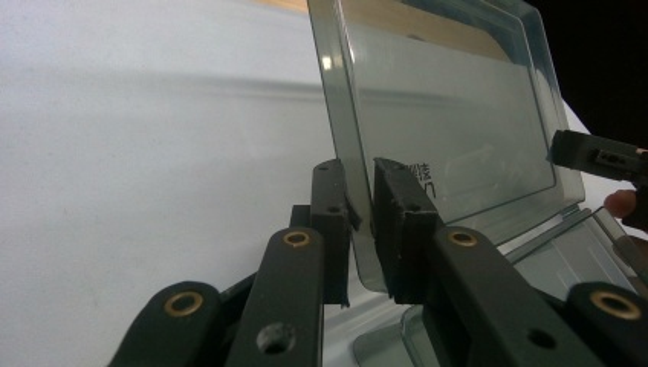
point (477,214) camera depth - 18 centimeters
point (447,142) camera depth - 17 centimeters
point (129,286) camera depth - 10 centimeters
